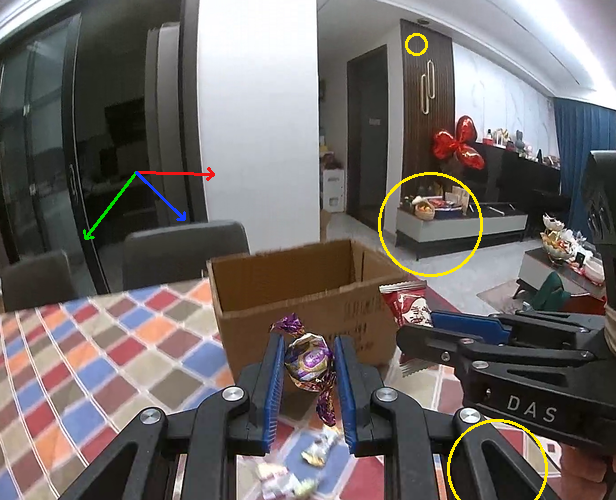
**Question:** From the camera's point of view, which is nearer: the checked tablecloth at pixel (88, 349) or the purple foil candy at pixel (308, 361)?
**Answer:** purple foil candy

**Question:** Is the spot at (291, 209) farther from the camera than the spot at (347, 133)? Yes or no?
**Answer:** No

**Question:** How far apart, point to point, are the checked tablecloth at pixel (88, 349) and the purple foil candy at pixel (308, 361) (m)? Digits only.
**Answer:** 0.52

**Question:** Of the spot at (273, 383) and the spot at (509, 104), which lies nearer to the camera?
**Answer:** spot at (273, 383)

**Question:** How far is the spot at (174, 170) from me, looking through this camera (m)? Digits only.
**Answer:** 1.30

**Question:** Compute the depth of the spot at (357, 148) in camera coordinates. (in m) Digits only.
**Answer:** 3.29

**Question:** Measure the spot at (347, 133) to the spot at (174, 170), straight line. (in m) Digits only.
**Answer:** 2.54

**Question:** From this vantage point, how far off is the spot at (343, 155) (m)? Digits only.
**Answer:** 3.48

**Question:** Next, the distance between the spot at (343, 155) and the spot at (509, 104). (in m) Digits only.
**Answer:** 2.39

